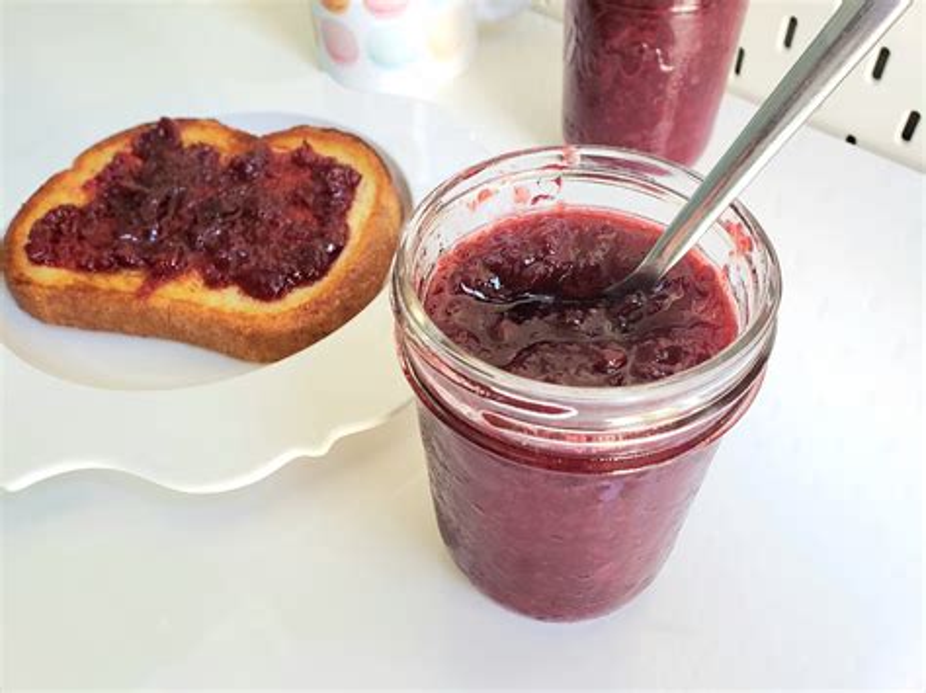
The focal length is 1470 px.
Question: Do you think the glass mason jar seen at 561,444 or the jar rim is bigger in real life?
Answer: glass mason jar

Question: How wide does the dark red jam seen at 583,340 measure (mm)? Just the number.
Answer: 67

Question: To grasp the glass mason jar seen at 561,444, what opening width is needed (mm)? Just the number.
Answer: 69

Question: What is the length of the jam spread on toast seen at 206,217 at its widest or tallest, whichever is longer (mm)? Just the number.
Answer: 93

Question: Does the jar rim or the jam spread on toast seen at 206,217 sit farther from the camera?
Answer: jam spread on toast

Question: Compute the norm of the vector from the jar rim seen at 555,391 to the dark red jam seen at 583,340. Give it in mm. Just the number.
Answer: 28

